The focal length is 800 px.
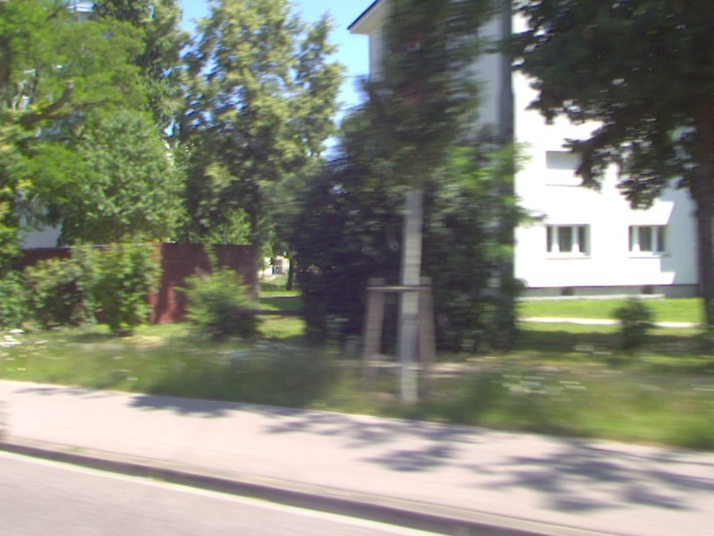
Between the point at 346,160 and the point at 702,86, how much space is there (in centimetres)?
621

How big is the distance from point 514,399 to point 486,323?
5.10 metres

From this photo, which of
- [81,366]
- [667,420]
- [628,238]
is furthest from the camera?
[628,238]

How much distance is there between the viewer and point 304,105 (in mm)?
26343

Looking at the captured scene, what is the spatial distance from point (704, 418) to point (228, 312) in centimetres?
980

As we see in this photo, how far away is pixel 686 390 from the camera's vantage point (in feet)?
25.5

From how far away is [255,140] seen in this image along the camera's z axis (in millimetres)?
24831

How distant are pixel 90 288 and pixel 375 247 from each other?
7.11 m

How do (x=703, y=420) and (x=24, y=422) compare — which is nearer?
(x=703, y=420)

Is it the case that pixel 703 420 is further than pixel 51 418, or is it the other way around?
pixel 51 418

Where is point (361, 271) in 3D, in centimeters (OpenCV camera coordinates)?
(6, 6, 1310)

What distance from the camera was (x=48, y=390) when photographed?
32.5 feet

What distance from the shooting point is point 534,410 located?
7.46 meters

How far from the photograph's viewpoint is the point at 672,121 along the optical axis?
614 inches

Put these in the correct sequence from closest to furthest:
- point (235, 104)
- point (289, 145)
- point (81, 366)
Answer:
point (81, 366), point (289, 145), point (235, 104)

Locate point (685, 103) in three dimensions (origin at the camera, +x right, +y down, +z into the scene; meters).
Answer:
(6.13, -2.96, 15.31)

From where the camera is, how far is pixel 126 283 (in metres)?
16.4

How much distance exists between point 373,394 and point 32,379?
508 cm

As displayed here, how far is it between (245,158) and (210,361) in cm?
1664

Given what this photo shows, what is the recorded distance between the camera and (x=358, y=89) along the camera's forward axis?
28.1ft

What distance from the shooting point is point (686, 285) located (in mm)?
32287

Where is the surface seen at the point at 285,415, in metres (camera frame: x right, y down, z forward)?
(-0.74, 1.44, 8.15)

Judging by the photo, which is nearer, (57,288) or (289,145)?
(57,288)
